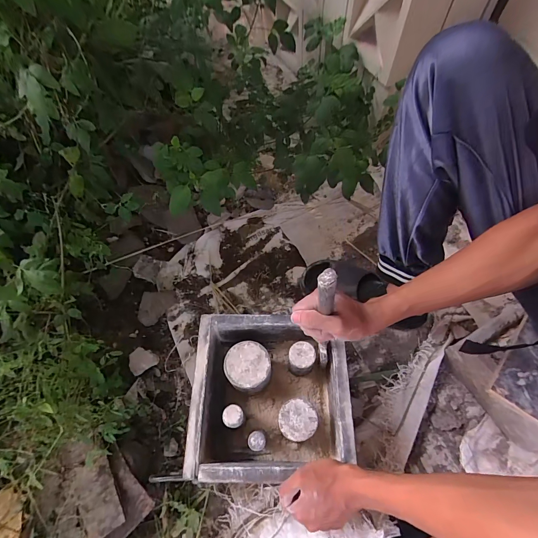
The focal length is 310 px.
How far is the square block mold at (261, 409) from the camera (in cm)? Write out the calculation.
Opposite edges: (187, 419), (353, 419)
Actual size ≈ 27.5 cm
Size in the image = 353 - 187 = 166 px
Depth = focal length × actual size / size in the image = 310 × 27.5 / 166 = 51.4 cm
